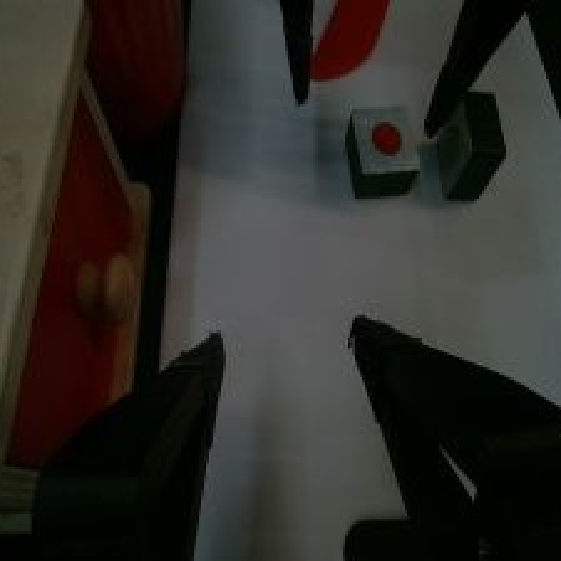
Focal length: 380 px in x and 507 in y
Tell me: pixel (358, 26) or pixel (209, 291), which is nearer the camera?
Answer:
pixel (209, 291)
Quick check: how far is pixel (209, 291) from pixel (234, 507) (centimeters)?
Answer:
8.2
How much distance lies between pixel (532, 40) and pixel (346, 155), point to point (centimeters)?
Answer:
16.2
